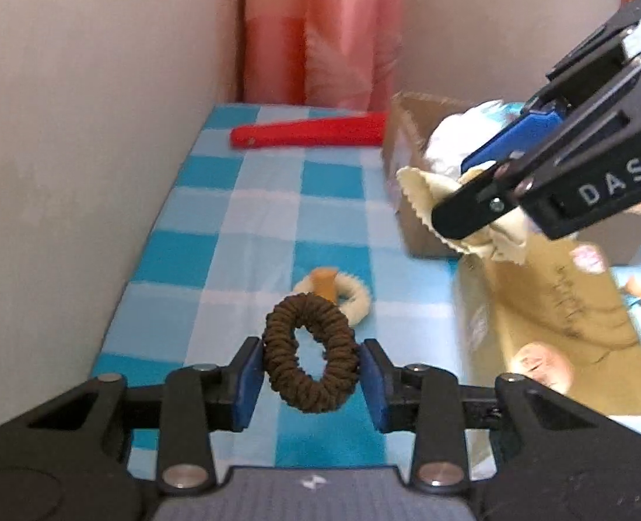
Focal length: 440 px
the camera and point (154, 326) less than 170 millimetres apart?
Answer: no
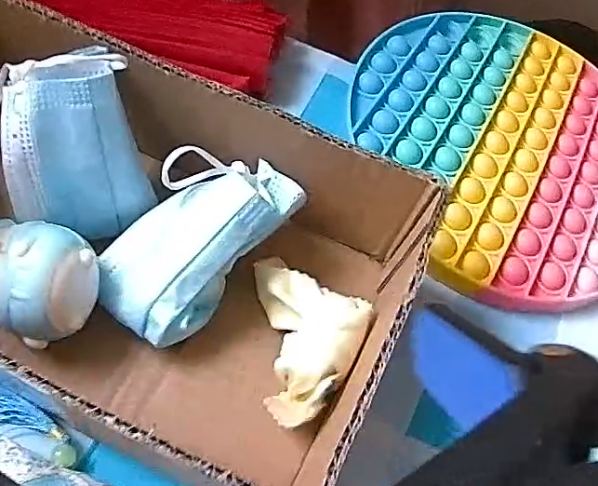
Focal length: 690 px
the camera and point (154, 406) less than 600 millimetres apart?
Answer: yes
